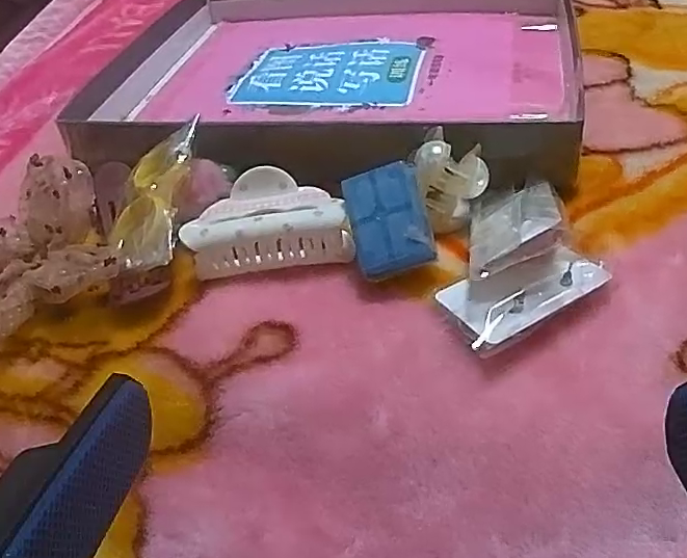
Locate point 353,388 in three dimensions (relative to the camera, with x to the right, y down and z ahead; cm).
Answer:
(0.4, 4.1, 23.7)

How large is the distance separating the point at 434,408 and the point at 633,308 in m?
0.092

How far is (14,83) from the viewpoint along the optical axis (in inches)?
19.85

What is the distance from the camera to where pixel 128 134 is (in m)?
0.336

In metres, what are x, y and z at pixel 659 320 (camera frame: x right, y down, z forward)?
(0.126, 0.019, 0.234)

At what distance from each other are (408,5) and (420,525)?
1.290ft

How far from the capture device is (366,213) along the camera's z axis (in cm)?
26.2

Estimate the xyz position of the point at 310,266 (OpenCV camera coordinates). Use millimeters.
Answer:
(-15, -5, 284)

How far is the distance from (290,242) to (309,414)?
0.078 m

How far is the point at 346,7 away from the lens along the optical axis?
47.8 centimetres

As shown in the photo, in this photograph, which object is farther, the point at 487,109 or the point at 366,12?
the point at 366,12

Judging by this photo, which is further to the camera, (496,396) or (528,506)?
(496,396)

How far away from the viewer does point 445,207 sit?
284 millimetres

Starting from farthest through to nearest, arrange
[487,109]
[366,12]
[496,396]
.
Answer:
[366,12] → [487,109] → [496,396]

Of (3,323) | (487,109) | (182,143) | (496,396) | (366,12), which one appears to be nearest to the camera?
(496,396)

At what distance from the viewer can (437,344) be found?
0.798 ft

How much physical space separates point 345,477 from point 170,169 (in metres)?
0.166

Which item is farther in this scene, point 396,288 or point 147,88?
point 147,88

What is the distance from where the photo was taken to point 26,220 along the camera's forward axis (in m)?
0.291

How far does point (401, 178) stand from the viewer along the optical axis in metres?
0.259

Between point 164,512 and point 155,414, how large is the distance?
0.132 ft

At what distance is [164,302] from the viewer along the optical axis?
279mm

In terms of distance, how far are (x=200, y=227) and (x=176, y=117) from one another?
0.520ft
